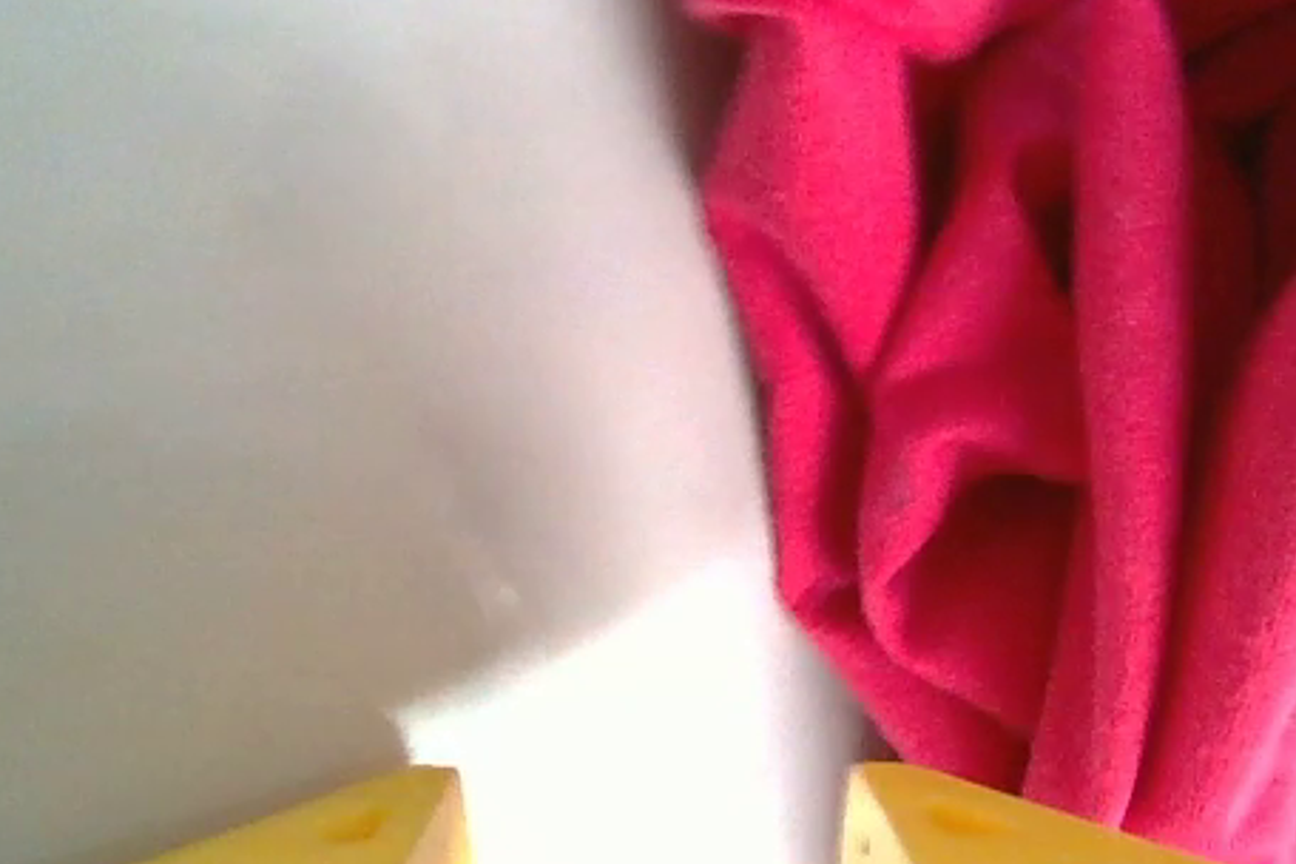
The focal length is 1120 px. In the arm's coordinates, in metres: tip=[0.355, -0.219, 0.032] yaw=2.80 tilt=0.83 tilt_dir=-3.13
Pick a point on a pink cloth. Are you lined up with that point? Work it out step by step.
Pink cloth: pixel (1126, 186)
Going straight down, the gripper lands at: (551, 765)
Gap right in the picture ≈ 0.032 m
Gap up in the picture ≈ 0.052 m
Picture right, in the arm's axes = (cos(yaw), sin(yaw)) = (cos(2.80), sin(2.80)) = (-0.942, 0.335)
Picture up, in the arm's axes = (-sin(yaw), cos(yaw)) = (-0.335, -0.942)
Move = gap right × picture right + gap up × picture up = 0.032 × (-0.942, 0.335) + 0.052 × (-0.335, -0.942) = (-0.048, -0.038) m
Goal = tip + move = (0.355, -0.219) + (-0.048, -0.038) = (0.307, -0.257) m
Length of the move = √((-0.048)² + (-0.038)²) = 0.061 m
Lined up (within 0.02 m)? 0.061 ≥ 0.02, so no
